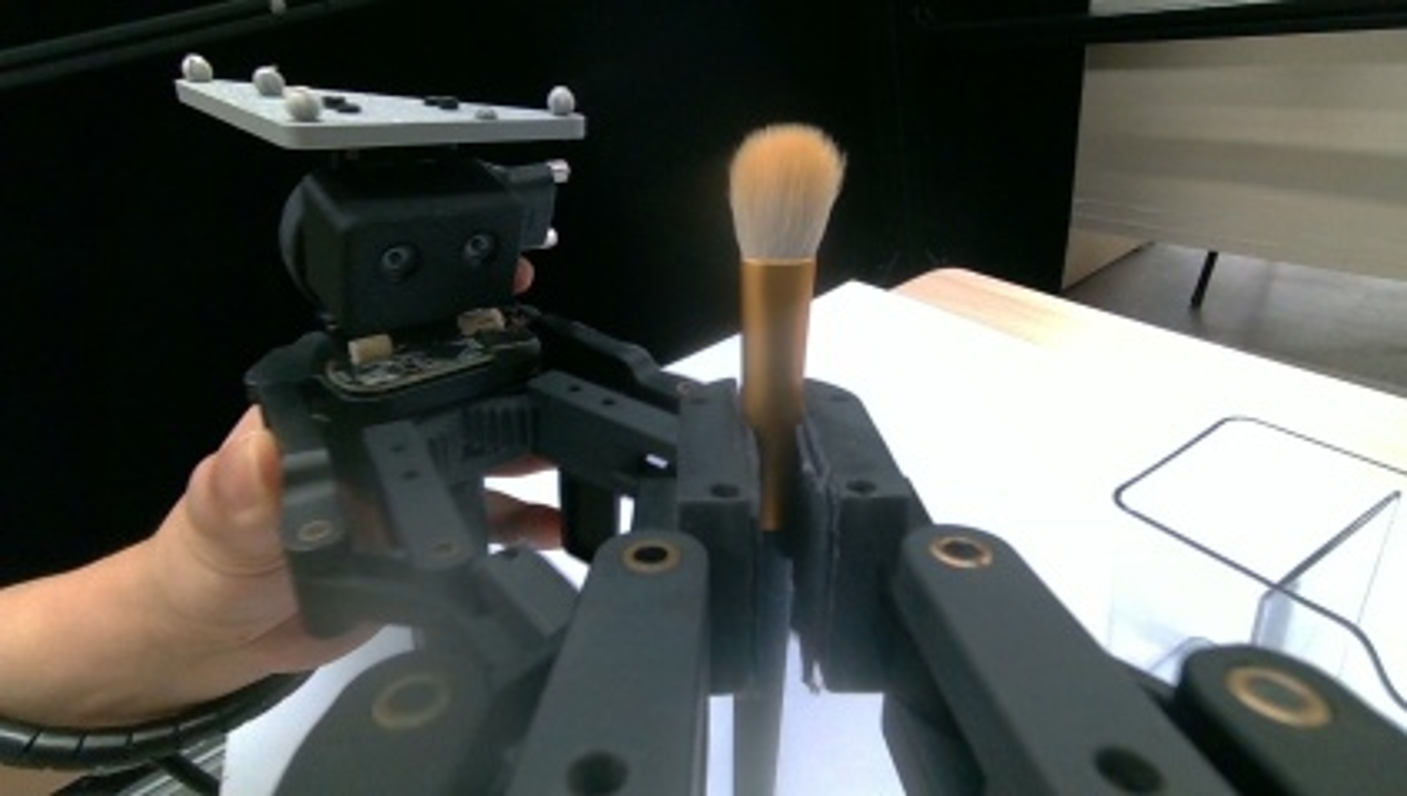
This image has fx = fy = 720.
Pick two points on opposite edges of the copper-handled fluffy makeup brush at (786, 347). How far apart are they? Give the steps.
Actual size ≈ 4.8 cm
Opposite edges: (786, 127), (786, 502)
Size in the image = 502 − 127 = 375 px
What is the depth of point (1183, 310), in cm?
165.5
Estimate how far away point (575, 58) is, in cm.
109.3
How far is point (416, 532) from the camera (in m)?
0.120
